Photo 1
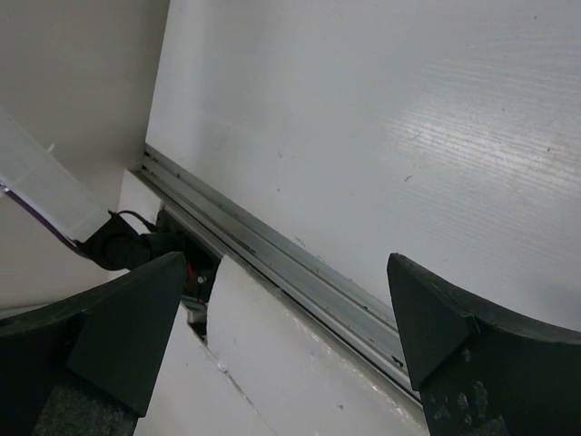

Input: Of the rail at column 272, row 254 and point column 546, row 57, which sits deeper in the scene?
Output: rail at column 272, row 254
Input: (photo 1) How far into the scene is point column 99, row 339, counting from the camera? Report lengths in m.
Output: 0.087
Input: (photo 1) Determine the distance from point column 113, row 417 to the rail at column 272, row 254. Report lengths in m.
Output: 0.329
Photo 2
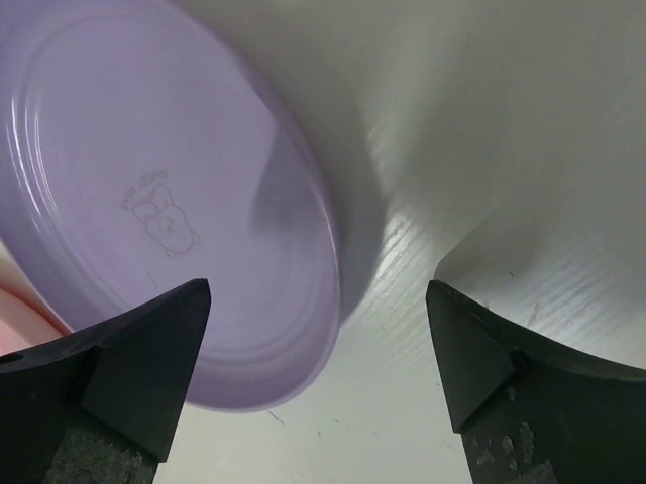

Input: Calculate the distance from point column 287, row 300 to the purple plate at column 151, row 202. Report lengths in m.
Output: 0.080
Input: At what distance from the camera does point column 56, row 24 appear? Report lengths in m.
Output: 0.158
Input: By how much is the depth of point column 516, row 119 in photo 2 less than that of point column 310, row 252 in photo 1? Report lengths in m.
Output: 0.260
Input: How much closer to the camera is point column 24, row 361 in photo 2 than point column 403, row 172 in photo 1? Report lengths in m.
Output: 0.226
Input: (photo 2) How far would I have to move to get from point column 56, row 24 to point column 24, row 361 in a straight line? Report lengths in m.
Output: 0.149
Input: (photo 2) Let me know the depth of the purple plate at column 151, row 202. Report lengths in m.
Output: 0.186
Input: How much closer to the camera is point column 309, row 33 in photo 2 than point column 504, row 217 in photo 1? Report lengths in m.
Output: 0.119
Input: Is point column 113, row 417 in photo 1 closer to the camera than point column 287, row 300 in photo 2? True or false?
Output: true
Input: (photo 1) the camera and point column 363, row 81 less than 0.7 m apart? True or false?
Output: true
